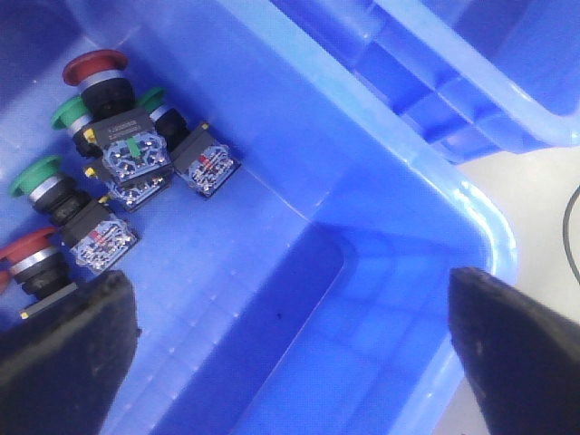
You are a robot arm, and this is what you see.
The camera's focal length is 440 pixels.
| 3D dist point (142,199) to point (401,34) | 7 inches |
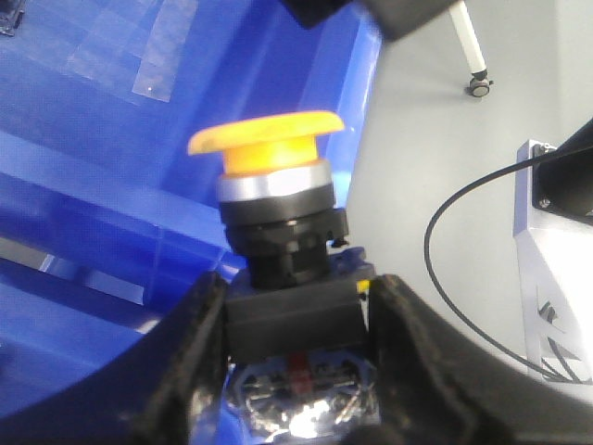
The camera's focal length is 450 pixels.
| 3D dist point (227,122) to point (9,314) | 11 inches |
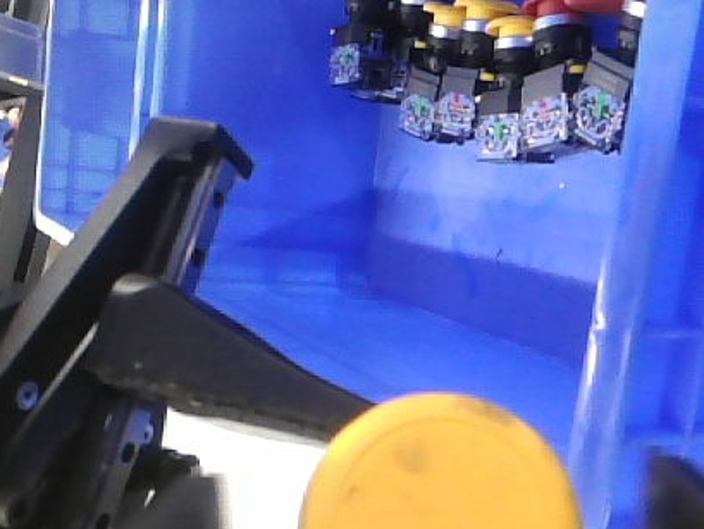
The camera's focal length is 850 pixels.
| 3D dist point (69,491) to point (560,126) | 12 inches |
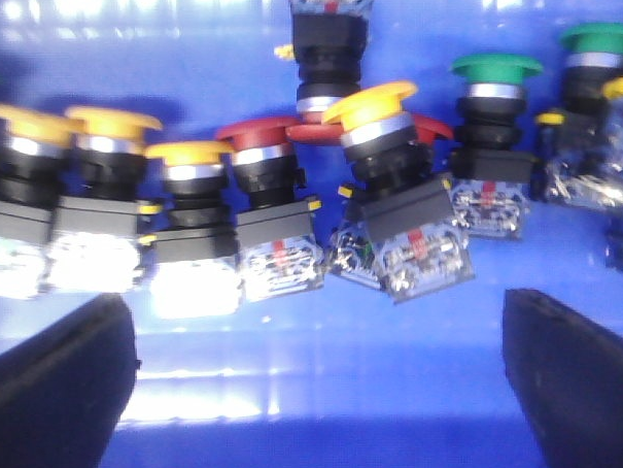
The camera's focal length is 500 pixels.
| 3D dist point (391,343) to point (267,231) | 3 inches |
